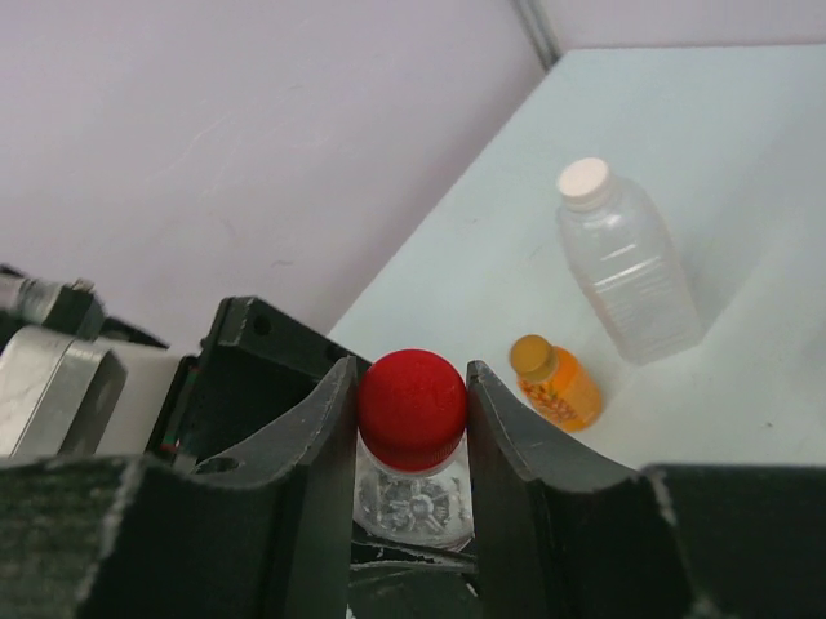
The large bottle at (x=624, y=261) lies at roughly 39.6 centimetres from the camera.
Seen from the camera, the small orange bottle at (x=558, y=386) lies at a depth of 45.5 centimetres.
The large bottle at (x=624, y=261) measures 7.9 centimetres across.
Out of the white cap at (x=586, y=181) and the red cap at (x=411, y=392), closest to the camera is the red cap.
